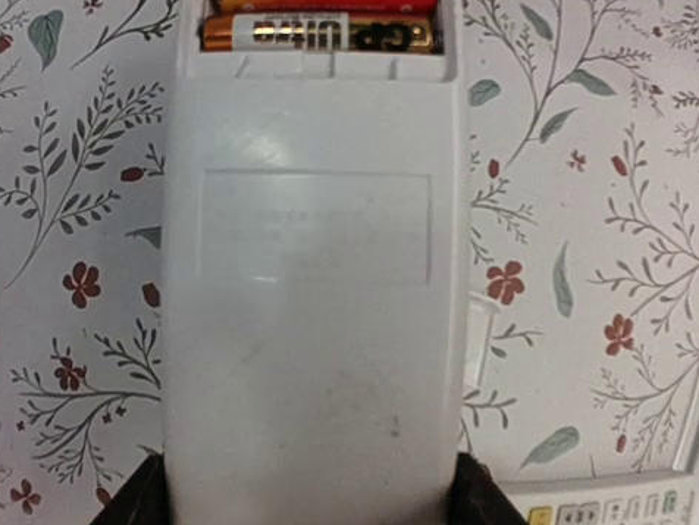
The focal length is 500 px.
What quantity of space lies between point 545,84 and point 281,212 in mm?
188

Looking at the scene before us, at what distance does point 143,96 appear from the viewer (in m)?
0.190

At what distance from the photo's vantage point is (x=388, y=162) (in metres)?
0.083

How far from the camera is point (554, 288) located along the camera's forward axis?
20.2 centimetres

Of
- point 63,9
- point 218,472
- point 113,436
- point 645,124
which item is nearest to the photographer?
point 218,472

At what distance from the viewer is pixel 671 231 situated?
0.710ft

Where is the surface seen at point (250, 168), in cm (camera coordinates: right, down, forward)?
(-1.7, -1.6, 8.2)

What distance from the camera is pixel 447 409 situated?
8.5cm

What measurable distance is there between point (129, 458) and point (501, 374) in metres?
0.148

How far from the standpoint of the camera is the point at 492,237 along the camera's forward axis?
20.1 centimetres

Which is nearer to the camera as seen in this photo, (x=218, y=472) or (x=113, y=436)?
(x=218, y=472)

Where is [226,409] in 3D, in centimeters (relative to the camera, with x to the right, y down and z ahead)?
(-2.1, 2.5, 8.2)

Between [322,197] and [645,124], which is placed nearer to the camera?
[322,197]

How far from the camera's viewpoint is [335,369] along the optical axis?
0.271ft

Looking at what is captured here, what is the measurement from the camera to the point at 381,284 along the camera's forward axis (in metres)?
0.083

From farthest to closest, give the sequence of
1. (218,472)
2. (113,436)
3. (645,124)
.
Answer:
(645,124) > (113,436) > (218,472)

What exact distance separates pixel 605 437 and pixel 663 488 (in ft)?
0.121

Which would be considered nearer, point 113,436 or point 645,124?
point 113,436

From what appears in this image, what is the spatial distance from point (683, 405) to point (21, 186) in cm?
31.9

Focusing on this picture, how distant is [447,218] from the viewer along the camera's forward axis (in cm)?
8.4

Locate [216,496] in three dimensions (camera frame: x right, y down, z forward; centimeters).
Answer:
(-2.3, 4.2, 8.1)

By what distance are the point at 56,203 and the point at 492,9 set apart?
22.1 centimetres

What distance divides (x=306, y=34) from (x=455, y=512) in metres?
0.091
